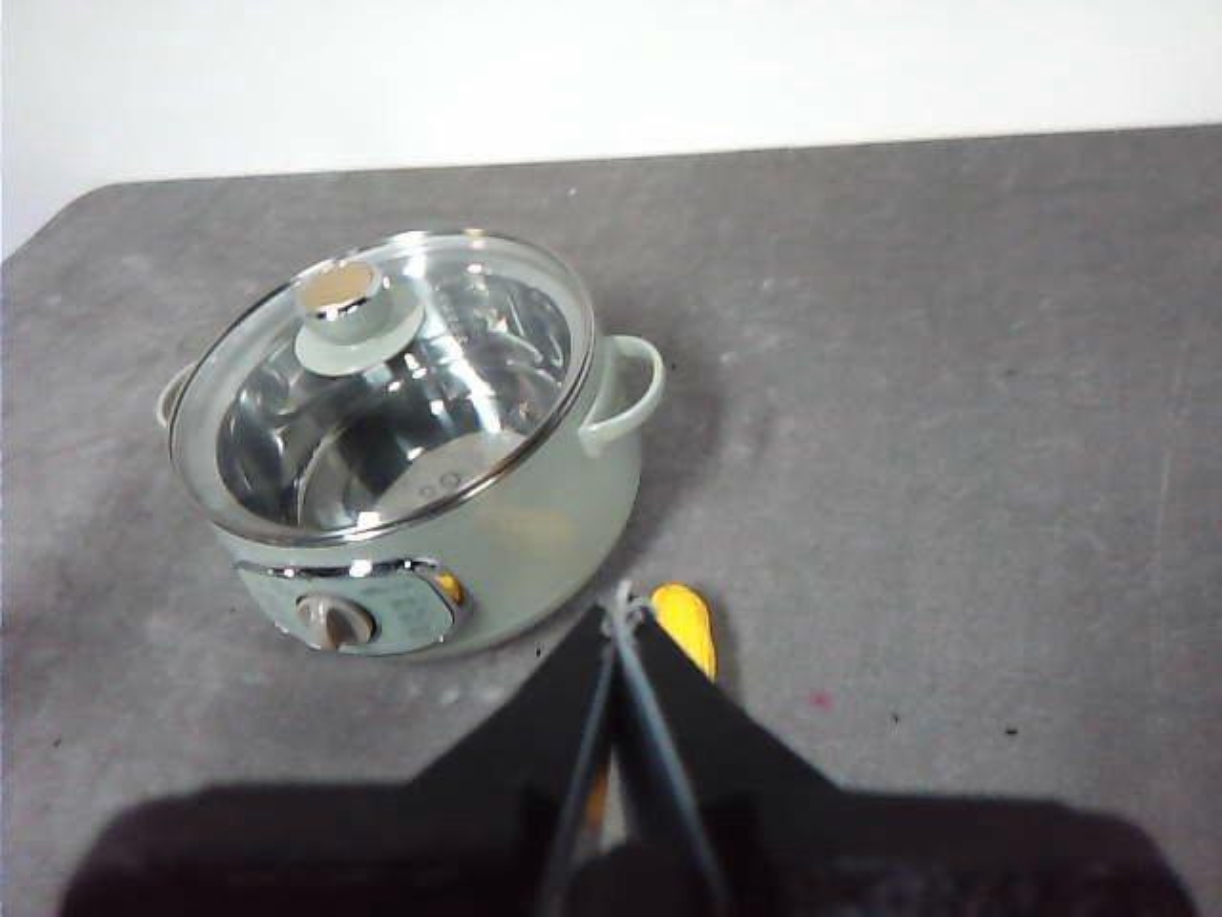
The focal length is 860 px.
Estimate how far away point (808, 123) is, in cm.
76.4
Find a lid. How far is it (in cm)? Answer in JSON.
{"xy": [379, 386], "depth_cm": 54.7}
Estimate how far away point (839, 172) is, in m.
0.738
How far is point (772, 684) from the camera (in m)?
0.452
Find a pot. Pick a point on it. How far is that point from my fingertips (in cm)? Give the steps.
Where the fingertips would meet: pixel (625, 621), depth: about 13.4 cm
Pot: pixel (405, 444), depth: about 57.1 cm
Ahead = object depth - fingertip depth = 57.1 - 13.4 = 43.7 cm
Right of the fingertips: about -14.6 cm
Down from the fingertips: about -3.3 cm
Distance = sqrt(ahead^2 + right^2 + down^2) = sqrt(43.7^2 + (-14.6)^2 + (-3.3)^2) = 46.2 cm
